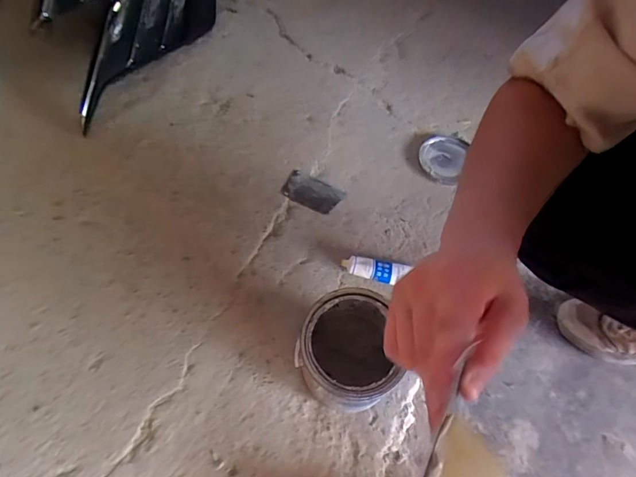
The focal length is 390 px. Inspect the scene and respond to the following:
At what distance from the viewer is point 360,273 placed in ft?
2.42

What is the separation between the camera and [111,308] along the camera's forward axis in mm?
721

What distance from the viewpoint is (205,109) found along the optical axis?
2.917 feet

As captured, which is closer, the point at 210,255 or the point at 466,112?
the point at 210,255

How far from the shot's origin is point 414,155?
90.4 cm

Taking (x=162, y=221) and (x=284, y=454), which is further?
(x=162, y=221)

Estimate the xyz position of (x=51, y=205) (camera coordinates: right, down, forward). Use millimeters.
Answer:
(-557, -69, 820)

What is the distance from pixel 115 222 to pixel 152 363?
11.82 inches

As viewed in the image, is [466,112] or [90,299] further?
[466,112]

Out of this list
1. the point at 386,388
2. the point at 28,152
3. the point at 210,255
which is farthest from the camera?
the point at 28,152

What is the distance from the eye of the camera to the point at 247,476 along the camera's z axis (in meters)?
0.60

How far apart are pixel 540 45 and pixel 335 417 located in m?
0.57

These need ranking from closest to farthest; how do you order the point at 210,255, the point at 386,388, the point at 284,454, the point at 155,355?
the point at 386,388
the point at 284,454
the point at 155,355
the point at 210,255

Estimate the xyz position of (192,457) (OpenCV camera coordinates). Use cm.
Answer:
(-19.6, 34.1, 61.0)

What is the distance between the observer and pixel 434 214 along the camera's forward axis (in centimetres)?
79.3

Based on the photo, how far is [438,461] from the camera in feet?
0.61

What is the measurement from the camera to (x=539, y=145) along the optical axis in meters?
0.37

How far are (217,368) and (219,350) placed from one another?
1.21 inches

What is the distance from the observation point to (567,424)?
64.6 cm

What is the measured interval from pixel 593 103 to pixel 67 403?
0.81 meters

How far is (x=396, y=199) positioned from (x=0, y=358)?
2.609ft

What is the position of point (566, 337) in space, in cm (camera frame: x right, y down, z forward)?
(44.6, 17.9, 70.4)

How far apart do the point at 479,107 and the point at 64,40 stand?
100.4cm
